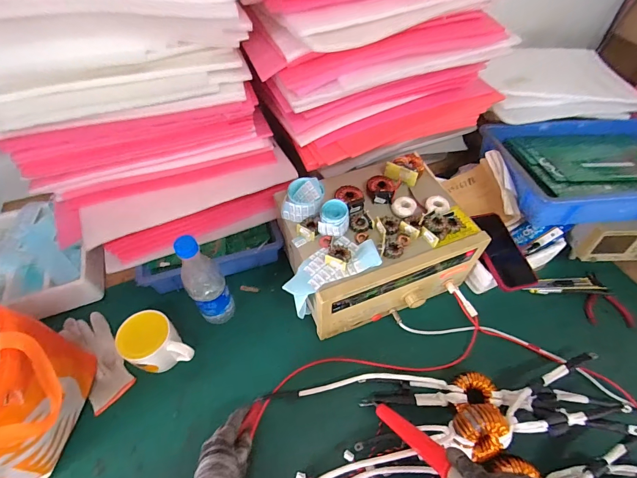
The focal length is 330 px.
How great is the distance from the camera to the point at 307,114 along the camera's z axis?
1.855 feet

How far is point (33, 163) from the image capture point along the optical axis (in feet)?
1.763

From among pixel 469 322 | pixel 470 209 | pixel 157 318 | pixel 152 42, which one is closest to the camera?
pixel 152 42

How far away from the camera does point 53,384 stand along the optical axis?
1.405ft

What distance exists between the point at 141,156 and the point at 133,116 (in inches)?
3.16

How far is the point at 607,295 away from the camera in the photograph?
0.689 m

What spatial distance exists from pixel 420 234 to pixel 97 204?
59.2 centimetres

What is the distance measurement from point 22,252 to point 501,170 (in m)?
0.980

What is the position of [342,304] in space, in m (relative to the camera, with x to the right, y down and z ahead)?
(0.039, 0.107, 0.541)

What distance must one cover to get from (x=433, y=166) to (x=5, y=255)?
41.02 inches

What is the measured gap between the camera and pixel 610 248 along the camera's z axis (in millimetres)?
707

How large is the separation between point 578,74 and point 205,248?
3.358 feet

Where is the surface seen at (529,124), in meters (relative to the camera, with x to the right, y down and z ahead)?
(0.480, -0.261, 0.758)

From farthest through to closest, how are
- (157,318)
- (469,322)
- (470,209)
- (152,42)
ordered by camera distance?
1. (470,209)
2. (469,322)
3. (157,318)
4. (152,42)

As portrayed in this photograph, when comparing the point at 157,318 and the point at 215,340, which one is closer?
the point at 157,318

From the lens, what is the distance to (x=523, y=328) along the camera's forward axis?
0.707 m

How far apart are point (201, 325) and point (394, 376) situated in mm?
378

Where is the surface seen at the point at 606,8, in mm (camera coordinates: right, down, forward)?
(898, -720, 1038)

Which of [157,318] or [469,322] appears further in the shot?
[469,322]

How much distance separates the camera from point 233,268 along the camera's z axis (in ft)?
2.195

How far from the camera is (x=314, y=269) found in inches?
21.16

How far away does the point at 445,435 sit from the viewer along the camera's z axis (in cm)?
49.4

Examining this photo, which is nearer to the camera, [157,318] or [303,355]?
[157,318]
